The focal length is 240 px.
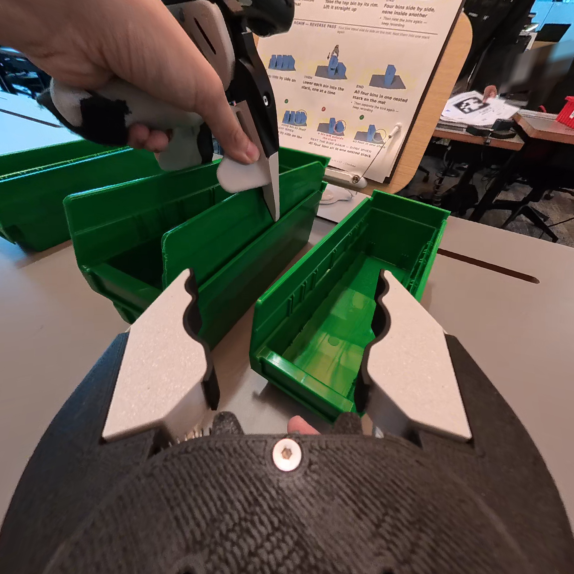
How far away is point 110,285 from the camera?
19.7cm

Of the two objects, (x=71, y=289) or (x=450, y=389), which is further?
(x=71, y=289)

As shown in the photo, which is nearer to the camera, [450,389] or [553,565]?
[553,565]

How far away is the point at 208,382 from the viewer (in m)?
0.07

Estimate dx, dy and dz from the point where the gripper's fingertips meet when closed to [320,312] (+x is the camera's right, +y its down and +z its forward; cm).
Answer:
(4.3, 4.8, 15.7)

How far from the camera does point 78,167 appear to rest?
35.0cm

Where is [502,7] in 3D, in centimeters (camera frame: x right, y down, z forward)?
(116.4, -150.7, 129.8)

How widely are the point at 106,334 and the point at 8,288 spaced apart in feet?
0.54

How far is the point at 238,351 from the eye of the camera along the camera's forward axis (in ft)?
0.87

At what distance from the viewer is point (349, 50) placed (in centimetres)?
35.6

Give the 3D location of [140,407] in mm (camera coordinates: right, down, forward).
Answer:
(-38, 31, 62)

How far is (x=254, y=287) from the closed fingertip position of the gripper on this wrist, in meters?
0.14

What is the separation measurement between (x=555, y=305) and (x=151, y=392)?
515mm

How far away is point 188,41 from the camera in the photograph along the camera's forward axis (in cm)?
12.4

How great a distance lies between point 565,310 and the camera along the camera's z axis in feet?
1.14

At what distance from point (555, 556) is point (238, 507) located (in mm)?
54

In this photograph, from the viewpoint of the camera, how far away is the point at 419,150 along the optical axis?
35.1 cm

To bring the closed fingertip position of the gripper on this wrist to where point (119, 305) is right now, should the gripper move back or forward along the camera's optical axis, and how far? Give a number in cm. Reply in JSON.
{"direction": "forward", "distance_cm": 7.0}

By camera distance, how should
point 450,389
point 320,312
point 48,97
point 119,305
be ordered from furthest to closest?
point 320,312, point 119,305, point 48,97, point 450,389

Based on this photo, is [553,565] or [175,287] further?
[175,287]

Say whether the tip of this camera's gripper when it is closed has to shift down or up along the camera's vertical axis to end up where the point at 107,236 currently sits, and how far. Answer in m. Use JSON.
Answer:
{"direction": "up", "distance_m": 0.028}

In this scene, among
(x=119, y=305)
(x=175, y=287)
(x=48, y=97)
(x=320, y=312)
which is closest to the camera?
(x=175, y=287)

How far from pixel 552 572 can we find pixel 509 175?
2067 mm

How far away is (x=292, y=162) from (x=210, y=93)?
221 mm

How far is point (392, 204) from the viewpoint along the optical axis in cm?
34.7

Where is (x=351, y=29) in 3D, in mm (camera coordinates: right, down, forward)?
(94, -374, 350)

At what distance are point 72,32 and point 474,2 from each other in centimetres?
220.4
